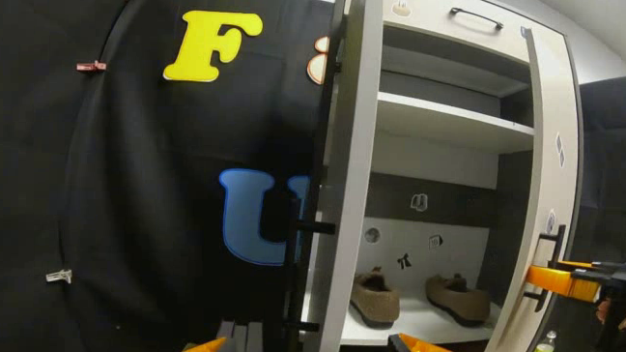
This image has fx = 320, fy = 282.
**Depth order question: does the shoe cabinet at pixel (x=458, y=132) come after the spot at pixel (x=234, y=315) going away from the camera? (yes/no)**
No.

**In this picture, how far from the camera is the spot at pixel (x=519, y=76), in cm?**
55.6

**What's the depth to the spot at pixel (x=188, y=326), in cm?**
81.4

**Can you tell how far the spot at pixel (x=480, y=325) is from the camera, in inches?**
19.4

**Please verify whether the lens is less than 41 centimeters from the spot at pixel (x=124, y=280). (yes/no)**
No.

